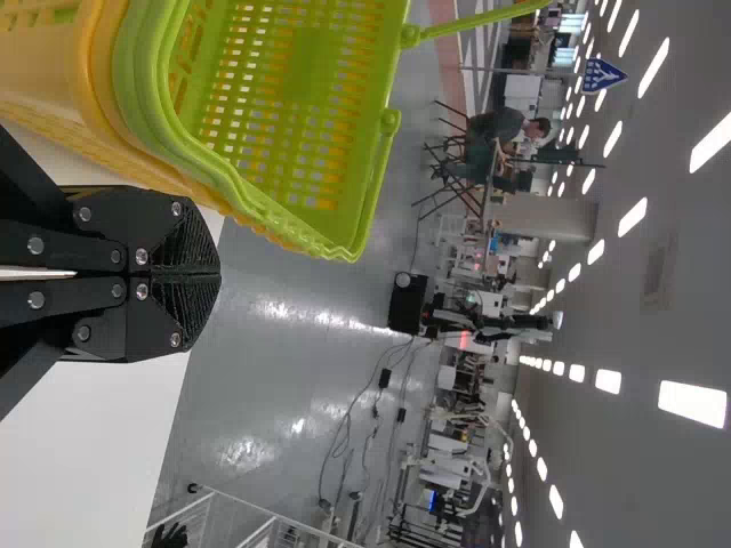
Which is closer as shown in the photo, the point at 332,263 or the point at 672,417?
the point at 332,263

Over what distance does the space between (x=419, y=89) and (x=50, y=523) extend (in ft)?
14.01

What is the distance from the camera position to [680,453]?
3.76 metres

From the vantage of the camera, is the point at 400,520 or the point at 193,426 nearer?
the point at 193,426

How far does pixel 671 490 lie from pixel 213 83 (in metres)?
4.79

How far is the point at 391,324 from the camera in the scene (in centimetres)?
441.7

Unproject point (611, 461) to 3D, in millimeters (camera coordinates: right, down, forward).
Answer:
(2866, 2274, 5305)

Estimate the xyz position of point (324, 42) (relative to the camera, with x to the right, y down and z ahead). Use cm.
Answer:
(-4.3, -21.6, 42.1)

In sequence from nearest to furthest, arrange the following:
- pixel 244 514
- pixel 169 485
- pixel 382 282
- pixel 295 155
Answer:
pixel 295 155, pixel 169 485, pixel 244 514, pixel 382 282

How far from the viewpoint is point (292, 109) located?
1.361ft

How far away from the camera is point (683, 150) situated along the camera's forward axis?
16.027 feet

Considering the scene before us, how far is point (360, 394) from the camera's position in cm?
398.6

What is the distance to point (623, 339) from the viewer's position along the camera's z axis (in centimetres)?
570.3

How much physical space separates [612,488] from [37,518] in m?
6.09

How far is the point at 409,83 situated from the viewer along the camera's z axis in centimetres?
383.5

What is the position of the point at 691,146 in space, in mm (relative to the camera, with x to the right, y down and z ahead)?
(3353, -1308, 4657)

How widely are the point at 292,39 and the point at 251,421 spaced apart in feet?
6.79

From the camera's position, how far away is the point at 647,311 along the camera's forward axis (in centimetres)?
509.7

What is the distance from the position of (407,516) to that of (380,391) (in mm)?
4557

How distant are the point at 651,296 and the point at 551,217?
12.218ft

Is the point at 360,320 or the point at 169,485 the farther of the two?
the point at 360,320

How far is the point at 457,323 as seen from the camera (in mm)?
4508

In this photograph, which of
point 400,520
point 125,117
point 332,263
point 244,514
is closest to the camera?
point 125,117
